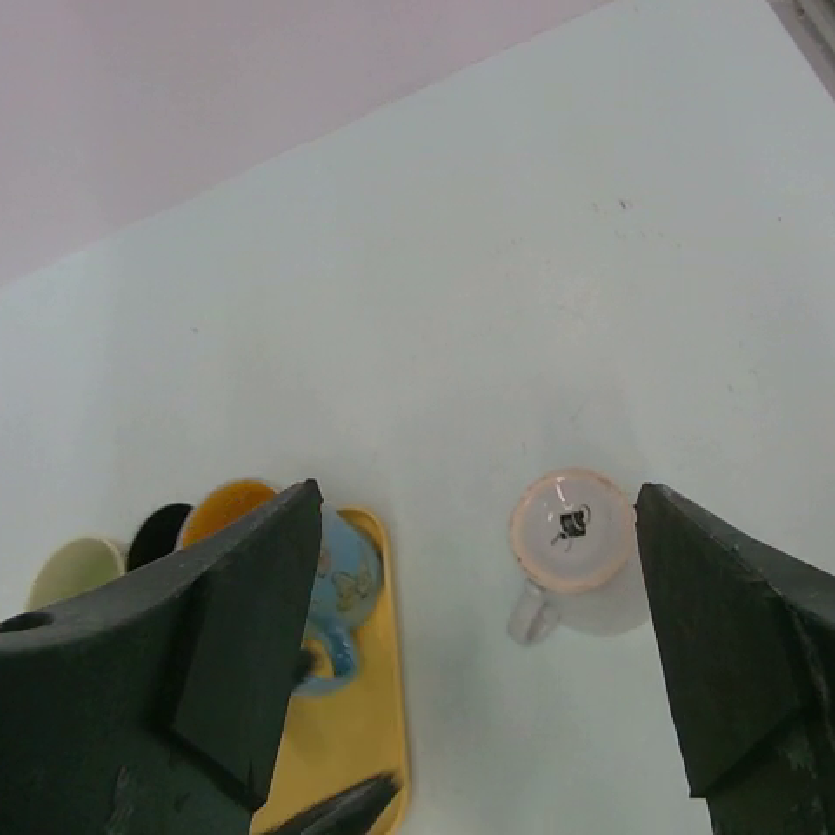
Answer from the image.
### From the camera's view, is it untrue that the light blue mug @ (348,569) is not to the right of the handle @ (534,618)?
no

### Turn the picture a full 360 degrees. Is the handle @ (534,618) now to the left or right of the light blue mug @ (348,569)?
right

